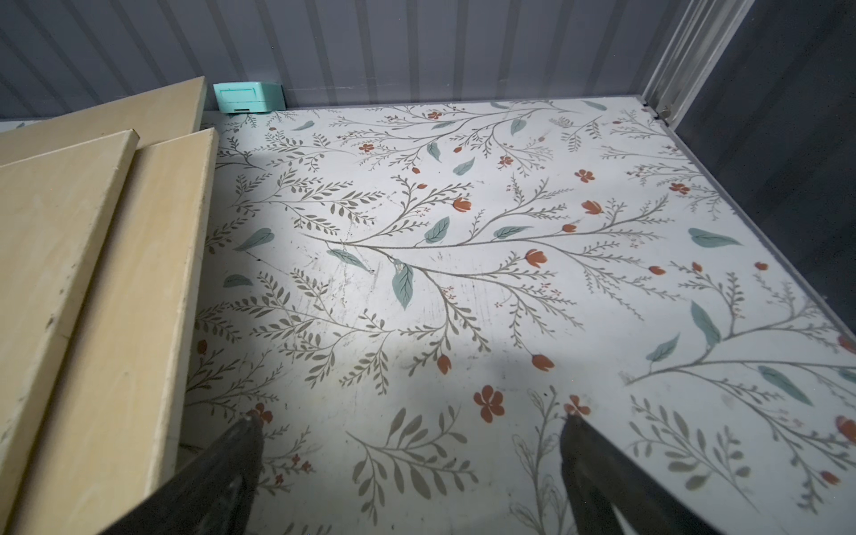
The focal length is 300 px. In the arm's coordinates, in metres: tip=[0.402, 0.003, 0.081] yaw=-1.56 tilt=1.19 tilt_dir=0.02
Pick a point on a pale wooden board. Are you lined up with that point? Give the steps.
Pale wooden board: pixel (99, 458)
Going straight down, the gripper lands at: (420, 473)
Offset right in the picture ≈ -0.115 m
Offset up in the picture ≈ -0.004 m
Picture right, in the arm's axes = (cos(yaw), sin(yaw)) = (cos(-1.56), sin(-1.56)) = (0.011, -1.000)
Picture up, in the arm's axes = (-sin(yaw), cos(yaw)) = (1.000, 0.011)
Move = offset right × picture right + offset up × picture up = -0.115 × (0.011, -1.000) + (-0.004) × (1.000, 0.011) = (-0.005, 0.115) m
New position = tip + move = (0.402, 0.003) + (-0.005, 0.115) = (0.397, 0.118) m
Length of the move = √((-0.005)² + 0.115²) = 0.115 m
Lined up (within 0.02 m)? 0.115 ≥ 0.02, so no
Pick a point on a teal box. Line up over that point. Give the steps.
Teal box: pixel (242, 97)
Going straight down, the gripper lands at: (420, 473)
Offset right in the picture ≈ -0.213 m
Offset up in the picture ≈ 0.351 m
Picture right, in the arm's axes = (cos(yaw), sin(yaw)) = (cos(-1.56), sin(-1.56)) = (0.011, -1.000)
Picture up, in the arm's axes = (-sin(yaw), cos(yaw)) = (1.000, 0.011)
Move = offset right × picture right + offset up × picture up = -0.213 × (0.011, -1.000) + 0.351 × (1.000, 0.011) = (0.349, 0.217) m
New position = tip + move = (0.402, 0.003) + (0.349, 0.217) = (0.751, 0.220) m
Length of the move = √(0.349² + 0.217²) = 0.411 m
Lined up before moving (within 0.02 m)? 0.411 ≥ 0.02, so no
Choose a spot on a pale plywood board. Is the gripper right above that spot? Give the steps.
Pale plywood board: pixel (162, 112)
Going straight down, the gripper lands at: (420, 473)
Offset right in the picture ≈ -0.245 m
Offset up in the picture ≈ 0.263 m
Picture right, in the arm's axes = (cos(yaw), sin(yaw)) = (cos(-1.56), sin(-1.56)) = (0.011, -1.000)
Picture up, in the arm's axes = (-sin(yaw), cos(yaw)) = (1.000, 0.011)
Move = offset right × picture right + offset up × picture up = -0.245 × (0.011, -1.000) + 0.263 × (1.000, 0.011) = (0.260, 0.248) m
New position = tip + move = (0.402, 0.003) + (0.260, 0.248) = (0.662, 0.251) m
Length of the move = √(0.260² + 0.248²) = 0.359 m
Lined up (within 0.02 m)? 0.359 ≥ 0.02, so no
